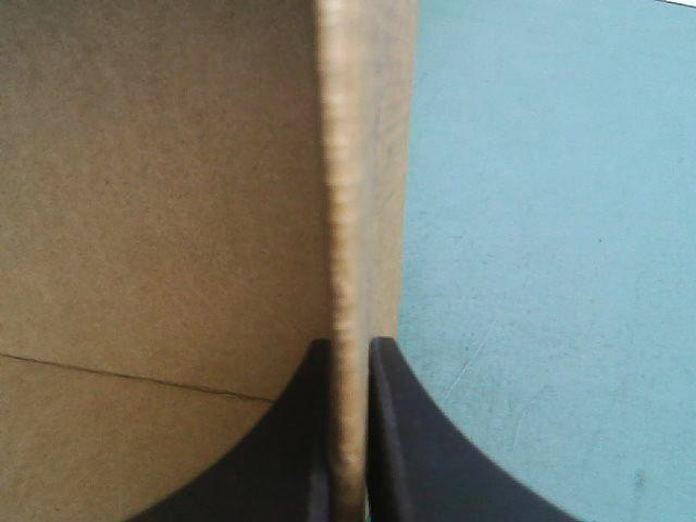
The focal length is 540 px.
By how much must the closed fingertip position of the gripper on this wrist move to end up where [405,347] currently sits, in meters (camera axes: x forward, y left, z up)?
(0.221, -0.036, -0.039)

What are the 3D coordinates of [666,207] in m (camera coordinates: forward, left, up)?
(0.369, -0.217, 0.019)

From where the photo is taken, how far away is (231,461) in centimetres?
7.3

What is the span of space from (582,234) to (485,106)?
0.117 metres

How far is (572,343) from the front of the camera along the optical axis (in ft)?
1.119

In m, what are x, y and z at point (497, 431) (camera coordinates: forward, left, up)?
(0.325, -0.091, -0.118)

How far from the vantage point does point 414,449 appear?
0.077 m

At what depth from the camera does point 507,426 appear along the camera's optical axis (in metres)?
0.326

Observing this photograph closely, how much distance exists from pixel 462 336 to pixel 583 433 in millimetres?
88

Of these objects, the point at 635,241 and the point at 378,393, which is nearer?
the point at 378,393

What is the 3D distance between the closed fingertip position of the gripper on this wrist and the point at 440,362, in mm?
230

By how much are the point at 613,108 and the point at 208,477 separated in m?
0.411

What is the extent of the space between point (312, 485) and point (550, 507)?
0.028m

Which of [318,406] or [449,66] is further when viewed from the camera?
[449,66]

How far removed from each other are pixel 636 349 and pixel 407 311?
14.3cm

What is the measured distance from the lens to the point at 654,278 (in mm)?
353

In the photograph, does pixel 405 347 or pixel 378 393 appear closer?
pixel 378 393

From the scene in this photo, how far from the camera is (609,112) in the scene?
0.396m

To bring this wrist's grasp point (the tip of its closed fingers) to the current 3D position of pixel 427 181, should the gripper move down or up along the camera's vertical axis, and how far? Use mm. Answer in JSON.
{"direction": "up", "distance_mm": 71}

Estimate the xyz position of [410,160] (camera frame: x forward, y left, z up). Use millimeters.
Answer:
(389, -46, 55)

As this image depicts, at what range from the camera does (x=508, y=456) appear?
0.321m

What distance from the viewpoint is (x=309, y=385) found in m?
0.095

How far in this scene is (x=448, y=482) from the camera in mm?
68

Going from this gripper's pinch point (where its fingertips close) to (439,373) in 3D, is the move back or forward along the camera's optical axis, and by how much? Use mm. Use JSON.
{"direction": "forward", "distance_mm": 215}

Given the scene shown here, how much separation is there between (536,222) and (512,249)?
0.027 m
